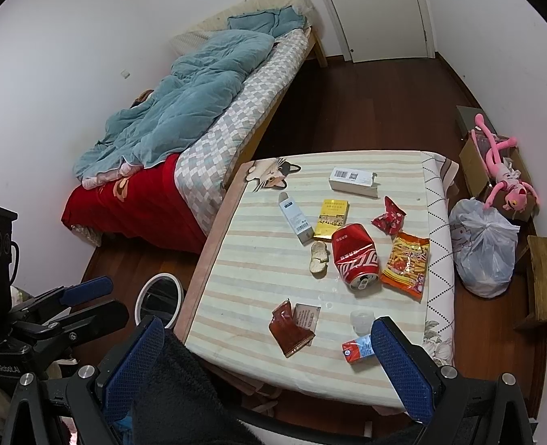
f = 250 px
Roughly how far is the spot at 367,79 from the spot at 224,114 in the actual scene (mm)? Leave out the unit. 1372
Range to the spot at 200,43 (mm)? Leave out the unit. 2038
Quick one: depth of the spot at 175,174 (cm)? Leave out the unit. 80.1
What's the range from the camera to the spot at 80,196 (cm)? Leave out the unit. 127.2
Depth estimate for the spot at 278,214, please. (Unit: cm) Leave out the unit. 58.9
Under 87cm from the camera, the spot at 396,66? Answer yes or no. no
